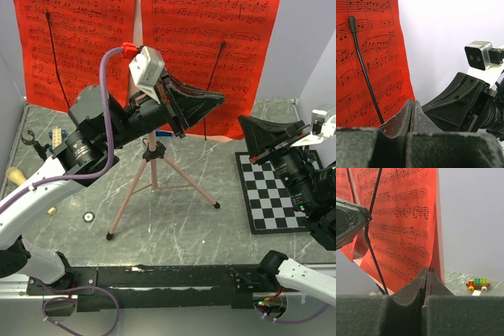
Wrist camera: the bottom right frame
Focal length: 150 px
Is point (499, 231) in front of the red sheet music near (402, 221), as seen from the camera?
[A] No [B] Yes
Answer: A
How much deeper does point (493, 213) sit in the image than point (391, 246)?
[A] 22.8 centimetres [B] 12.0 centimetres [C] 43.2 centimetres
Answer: C
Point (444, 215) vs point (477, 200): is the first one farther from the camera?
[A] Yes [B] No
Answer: A
